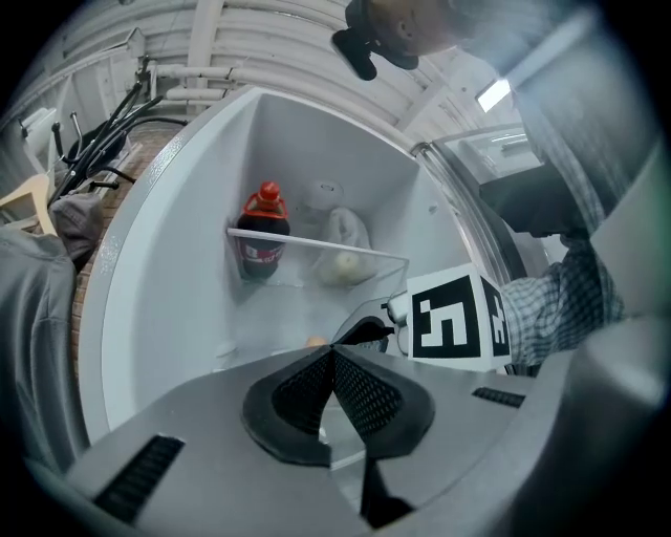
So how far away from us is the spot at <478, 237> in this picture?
Roughly 23.8 cm from the viewpoint.

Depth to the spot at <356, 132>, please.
About 28.3 cm from the camera.

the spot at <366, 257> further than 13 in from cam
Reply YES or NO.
YES.

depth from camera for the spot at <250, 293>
Close to 44.4 cm.

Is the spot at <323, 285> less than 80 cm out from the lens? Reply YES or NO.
YES.

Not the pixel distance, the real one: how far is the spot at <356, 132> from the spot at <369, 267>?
Straight line: 35.6 cm.

